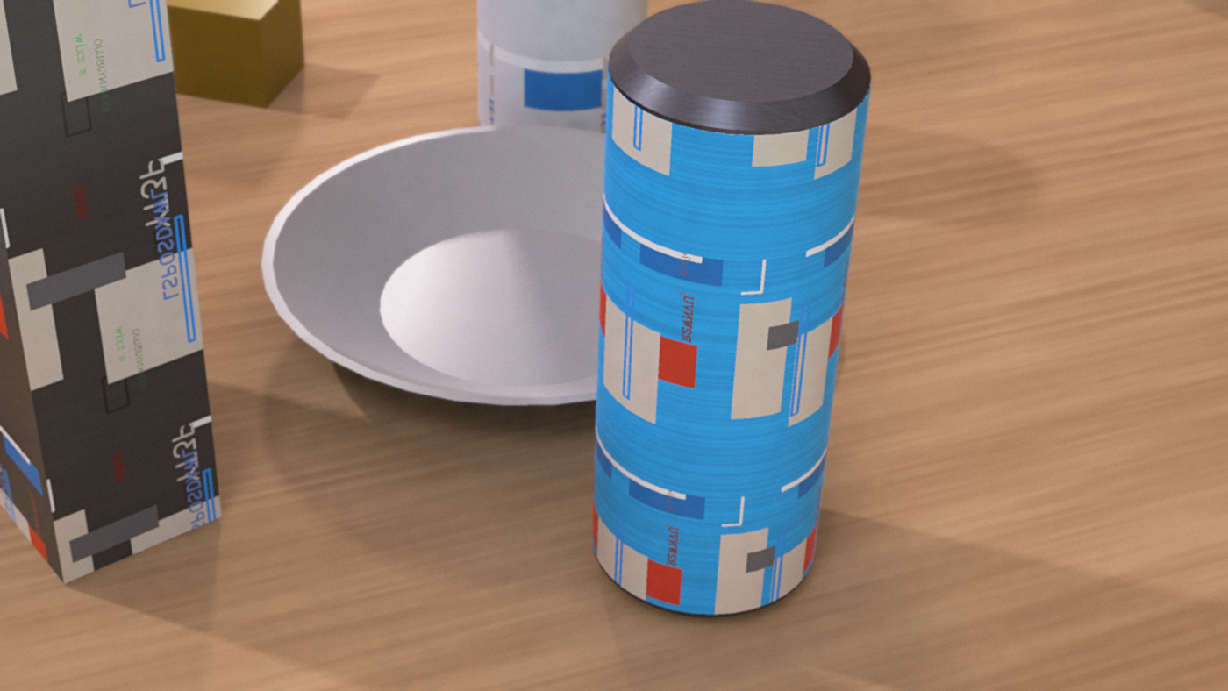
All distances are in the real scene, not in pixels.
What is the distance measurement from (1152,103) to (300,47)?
0.29 m

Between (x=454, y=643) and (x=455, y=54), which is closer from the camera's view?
(x=454, y=643)

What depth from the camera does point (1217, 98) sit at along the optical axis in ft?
2.21

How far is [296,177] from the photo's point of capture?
0.61 meters

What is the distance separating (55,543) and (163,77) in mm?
114

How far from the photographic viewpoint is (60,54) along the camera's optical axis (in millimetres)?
389

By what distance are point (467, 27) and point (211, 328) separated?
0.650 feet

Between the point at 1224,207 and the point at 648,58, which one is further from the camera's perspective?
the point at 1224,207

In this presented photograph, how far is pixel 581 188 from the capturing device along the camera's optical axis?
0.59 meters

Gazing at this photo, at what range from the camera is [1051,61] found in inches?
27.21

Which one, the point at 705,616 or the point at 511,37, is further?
the point at 511,37

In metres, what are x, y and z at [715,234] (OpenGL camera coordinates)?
(0.020, 0.022, -0.390)

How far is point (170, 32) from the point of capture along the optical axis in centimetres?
63.8

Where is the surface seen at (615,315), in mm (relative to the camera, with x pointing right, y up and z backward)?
(0, 6, -418)

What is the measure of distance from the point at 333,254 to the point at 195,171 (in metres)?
0.08

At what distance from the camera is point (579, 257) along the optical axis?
0.57 meters

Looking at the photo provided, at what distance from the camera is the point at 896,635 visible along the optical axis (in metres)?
0.45

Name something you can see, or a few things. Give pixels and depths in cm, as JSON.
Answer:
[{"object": "cube", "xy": [235, 48], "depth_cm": 63.5}]
